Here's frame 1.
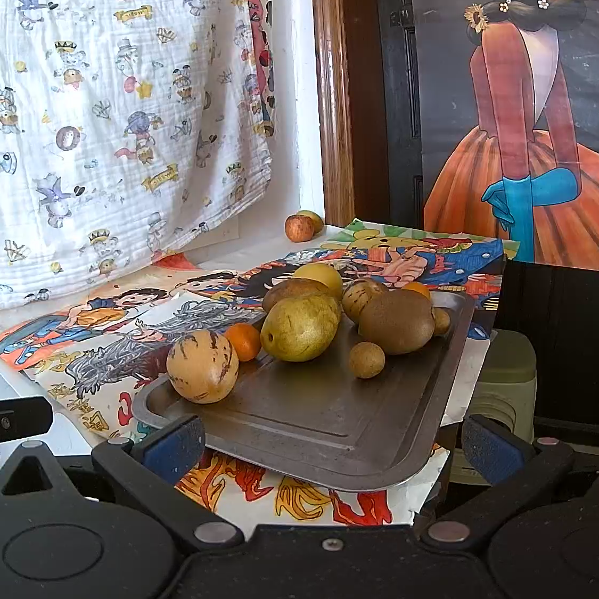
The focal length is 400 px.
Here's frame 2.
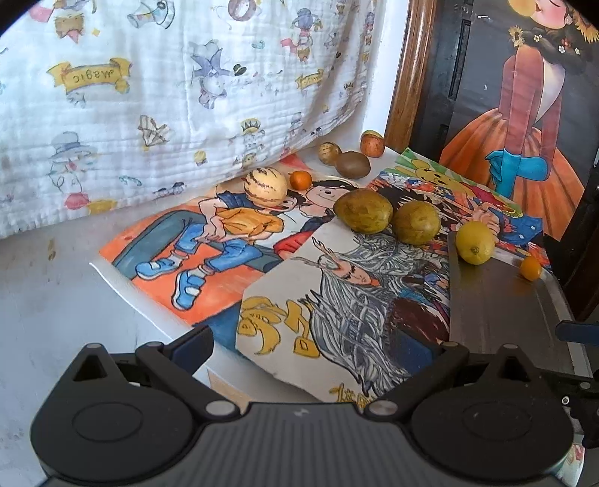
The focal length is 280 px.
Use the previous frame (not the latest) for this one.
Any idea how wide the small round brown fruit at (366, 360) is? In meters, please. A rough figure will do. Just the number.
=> 0.03
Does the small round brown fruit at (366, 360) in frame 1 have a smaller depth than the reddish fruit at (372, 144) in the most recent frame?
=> yes
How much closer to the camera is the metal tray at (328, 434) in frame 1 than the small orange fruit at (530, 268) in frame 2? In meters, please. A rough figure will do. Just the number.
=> 0.05
